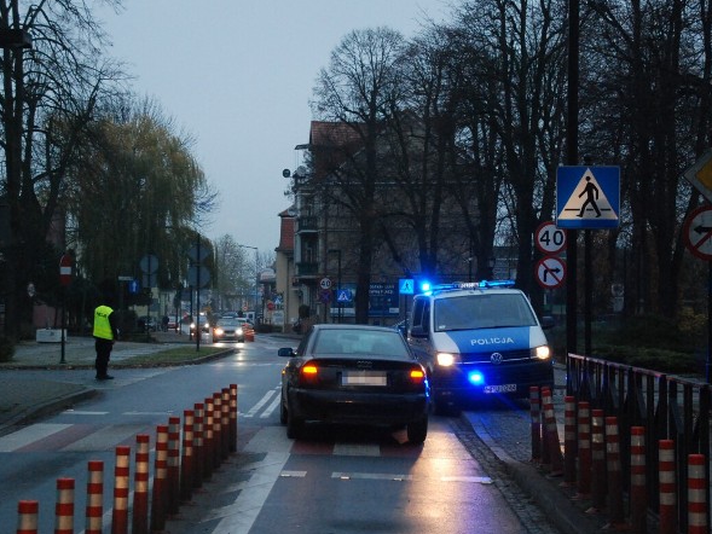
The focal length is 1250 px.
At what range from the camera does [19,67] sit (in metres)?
38.9

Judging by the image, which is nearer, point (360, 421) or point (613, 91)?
point (360, 421)

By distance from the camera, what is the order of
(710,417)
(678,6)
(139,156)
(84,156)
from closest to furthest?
(710,417) < (678,6) < (84,156) < (139,156)

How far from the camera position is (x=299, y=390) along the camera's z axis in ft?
49.3

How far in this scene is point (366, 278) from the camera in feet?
204

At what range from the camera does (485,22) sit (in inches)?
1663

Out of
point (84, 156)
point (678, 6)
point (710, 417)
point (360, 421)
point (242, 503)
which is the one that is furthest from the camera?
point (84, 156)

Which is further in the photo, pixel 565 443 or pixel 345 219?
pixel 345 219

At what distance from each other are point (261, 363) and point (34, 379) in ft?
42.8

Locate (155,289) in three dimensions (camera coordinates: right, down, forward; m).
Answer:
(-11.84, 1.32, 73.52)

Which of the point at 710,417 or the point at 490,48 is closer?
the point at 710,417

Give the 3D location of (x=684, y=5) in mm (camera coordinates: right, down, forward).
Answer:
(7024, -5590, 26873)

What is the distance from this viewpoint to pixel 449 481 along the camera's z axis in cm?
1241

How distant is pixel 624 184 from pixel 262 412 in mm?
18527

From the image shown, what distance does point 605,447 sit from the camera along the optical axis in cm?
938

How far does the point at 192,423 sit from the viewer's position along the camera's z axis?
10.9 metres

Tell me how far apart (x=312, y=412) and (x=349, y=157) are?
43.3 m

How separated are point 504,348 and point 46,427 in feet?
25.7

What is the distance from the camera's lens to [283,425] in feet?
57.7

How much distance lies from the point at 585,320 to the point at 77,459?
6.53 m

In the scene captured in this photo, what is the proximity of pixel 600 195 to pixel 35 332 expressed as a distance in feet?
127

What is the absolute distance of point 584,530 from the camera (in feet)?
28.8

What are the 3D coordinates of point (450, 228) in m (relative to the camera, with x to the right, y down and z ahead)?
(4.53, -1.83, 60.17)
